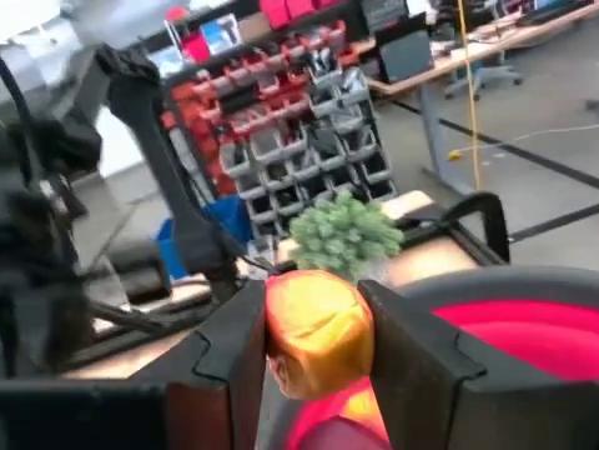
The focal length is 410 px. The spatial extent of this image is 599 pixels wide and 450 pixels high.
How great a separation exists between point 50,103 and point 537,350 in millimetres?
409

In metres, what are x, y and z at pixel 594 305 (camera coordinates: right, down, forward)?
(0.136, 0.037, 0.194)

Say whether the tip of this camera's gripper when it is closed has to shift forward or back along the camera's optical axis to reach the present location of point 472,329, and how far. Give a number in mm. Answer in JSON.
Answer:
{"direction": "forward", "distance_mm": 112}

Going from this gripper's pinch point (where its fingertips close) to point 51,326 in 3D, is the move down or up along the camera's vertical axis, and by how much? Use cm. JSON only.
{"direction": "down", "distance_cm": 4.1}

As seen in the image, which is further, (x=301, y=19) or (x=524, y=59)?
(x=524, y=59)

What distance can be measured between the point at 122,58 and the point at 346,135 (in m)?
1.793

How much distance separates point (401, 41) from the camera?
199.3 cm

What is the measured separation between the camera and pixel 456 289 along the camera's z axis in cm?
22.4

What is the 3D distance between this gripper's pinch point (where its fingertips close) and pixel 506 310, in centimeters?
15.1

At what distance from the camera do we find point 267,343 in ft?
0.298

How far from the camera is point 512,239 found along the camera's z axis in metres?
1.980

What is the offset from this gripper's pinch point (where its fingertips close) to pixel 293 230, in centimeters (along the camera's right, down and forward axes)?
(-1.2, -1.1, 46.0)

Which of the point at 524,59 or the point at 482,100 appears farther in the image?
the point at 524,59

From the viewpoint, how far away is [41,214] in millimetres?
227

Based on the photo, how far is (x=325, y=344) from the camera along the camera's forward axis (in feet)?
0.283

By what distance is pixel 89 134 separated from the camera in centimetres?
34.2

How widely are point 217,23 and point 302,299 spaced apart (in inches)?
86.21

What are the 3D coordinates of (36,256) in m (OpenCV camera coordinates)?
(-0.165, 0.020, 0.240)

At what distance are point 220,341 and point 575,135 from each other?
3132 millimetres

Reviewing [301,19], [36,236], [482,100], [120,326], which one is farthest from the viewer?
[482,100]

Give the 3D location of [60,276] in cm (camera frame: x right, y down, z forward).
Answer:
(-15.0, 3.3, 24.1)

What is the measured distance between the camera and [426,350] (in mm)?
68

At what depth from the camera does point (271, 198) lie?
230.3cm

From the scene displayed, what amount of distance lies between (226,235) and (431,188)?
2172 mm

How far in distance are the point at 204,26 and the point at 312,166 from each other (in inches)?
35.53

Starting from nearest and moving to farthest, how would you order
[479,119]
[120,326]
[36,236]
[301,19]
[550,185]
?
[36,236]
[120,326]
[301,19]
[550,185]
[479,119]

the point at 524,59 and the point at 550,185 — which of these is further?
the point at 524,59
